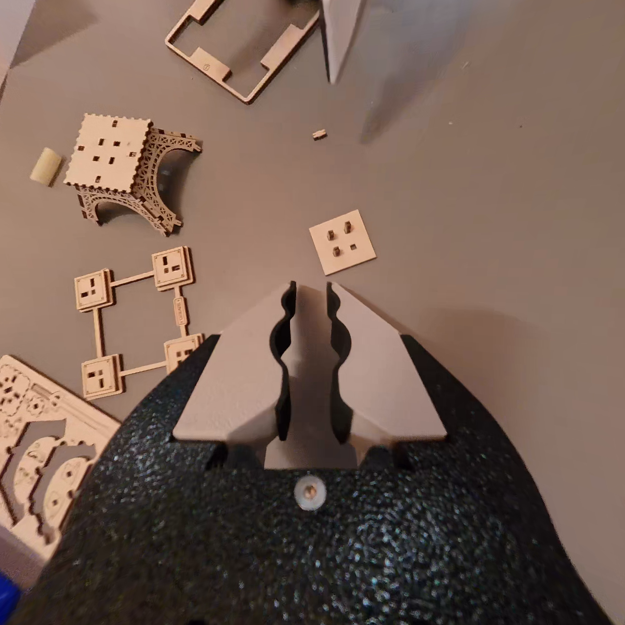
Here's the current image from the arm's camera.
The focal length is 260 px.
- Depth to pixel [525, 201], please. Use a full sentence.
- Relative to the camera, pixel [525, 201] sits at a depth of 5.9 inches.
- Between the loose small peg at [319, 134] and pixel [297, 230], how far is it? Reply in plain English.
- Straight-line distance, pixel [297, 230] to the loose small peg at [319, 134]: 2.5 inches.
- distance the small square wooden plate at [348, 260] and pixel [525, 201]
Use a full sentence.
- The vector from the small square wooden plate at [348, 260] to pixel [525, 201] has a length of 4.1 inches.
